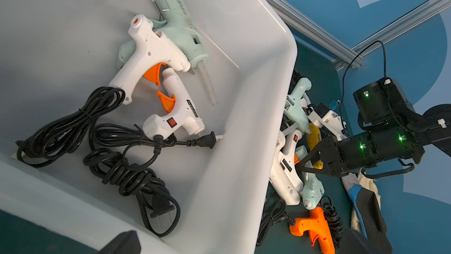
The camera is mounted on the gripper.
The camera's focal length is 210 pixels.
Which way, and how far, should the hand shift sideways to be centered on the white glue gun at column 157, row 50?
Left by 112mm.
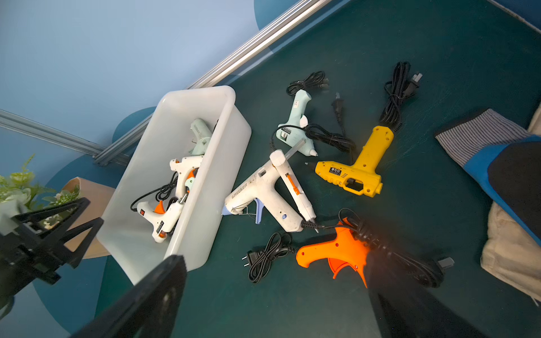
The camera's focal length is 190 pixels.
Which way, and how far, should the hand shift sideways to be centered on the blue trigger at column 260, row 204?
Left by 24mm.
